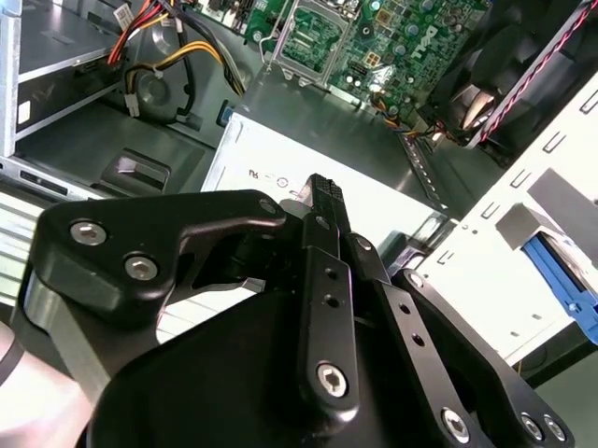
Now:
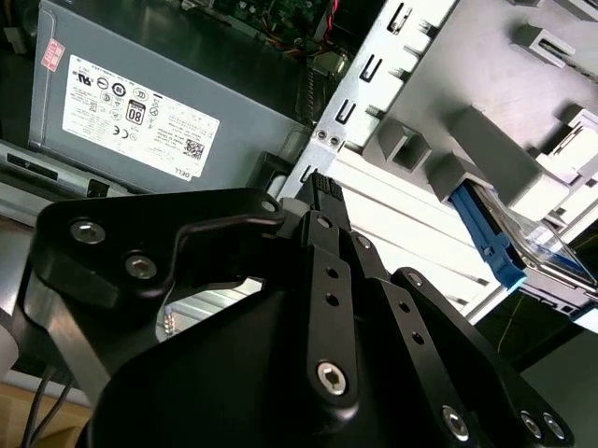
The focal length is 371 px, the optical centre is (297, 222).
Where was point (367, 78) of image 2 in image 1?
[515, 186]
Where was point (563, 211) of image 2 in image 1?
out of view
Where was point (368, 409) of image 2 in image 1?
on the gripper
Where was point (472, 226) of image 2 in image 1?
[551, 279]
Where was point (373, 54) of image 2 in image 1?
[524, 169]
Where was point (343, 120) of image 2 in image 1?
[486, 217]
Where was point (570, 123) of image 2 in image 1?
out of view
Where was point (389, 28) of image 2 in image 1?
[543, 149]
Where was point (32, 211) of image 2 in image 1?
hidden
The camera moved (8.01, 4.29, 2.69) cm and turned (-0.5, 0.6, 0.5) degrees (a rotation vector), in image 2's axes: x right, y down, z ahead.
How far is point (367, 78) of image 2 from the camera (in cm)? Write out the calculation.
Same point in image 1: (515, 186)
Lens distortion: small
Without the rotation = (515, 186) rotated by (0.5, -0.6, -0.5) degrees = (510, 181)
Parallax in x = 510 - 367 = 143 px
Pixels from centre = 510 - 297 = 213 px
Depth = (focal length * move right - pixels from centre * move ahead) / parallax = (371 * 8.01 - 213 * 2.69) / 143 = (2971.71 - 572.97) / 143 = 2398.74 / 143 = 16.8 cm
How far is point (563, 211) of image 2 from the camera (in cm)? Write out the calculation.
Same point in image 1: out of view, so can't triangulate
Depth by eye ≈ 39.9 cm
